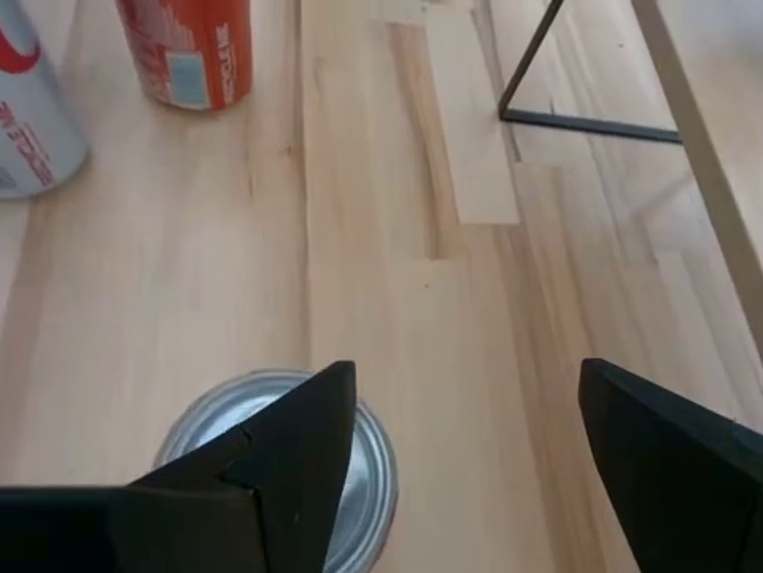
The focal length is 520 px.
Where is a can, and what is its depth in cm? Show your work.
Location: (186, 34)
Edge pixels: (132, 54), (251, 54)
Span in pixels = 251 - 132 = 119 px
True span ≈ 6.1 cm
Distance from the camera = focal length * true span / span in pixels = 520 * 6.1 / 119 = 26.7 cm
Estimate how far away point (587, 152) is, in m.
0.38
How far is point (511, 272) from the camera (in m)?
0.31
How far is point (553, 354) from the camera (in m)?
0.30
